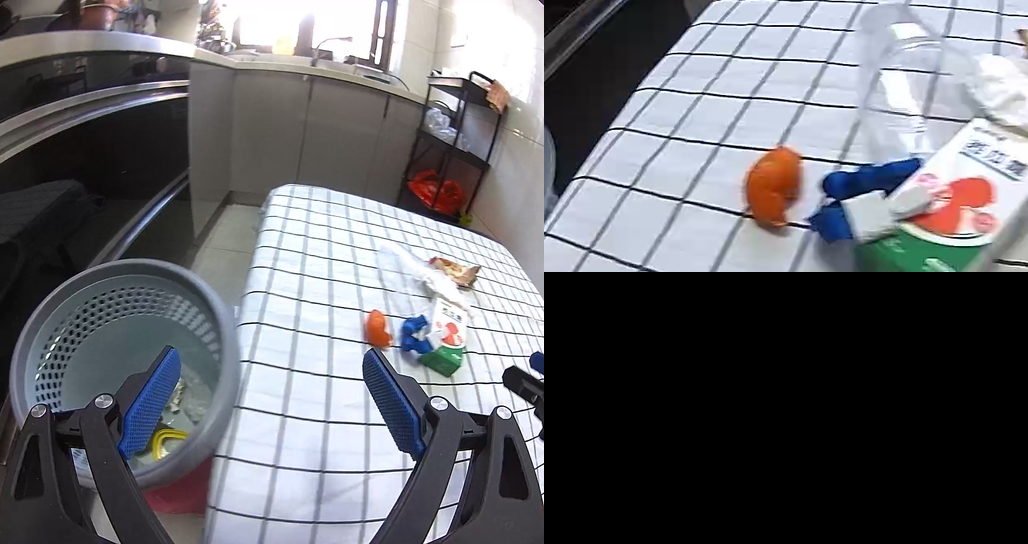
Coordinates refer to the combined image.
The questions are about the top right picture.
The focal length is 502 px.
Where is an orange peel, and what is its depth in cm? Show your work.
Location: (774, 186)
Edges: (770, 230), (775, 146)
Apparent size = √((775 − 770)² + (230 − 146)²) = 84 px
True size ≈ 4.5 cm
Distance = focal length × true size ÷ apparent size = 502 × 4.5 ÷ 84 = 26.9 cm
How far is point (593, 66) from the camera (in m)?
0.720
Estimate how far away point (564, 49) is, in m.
0.654
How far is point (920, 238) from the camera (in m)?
0.207
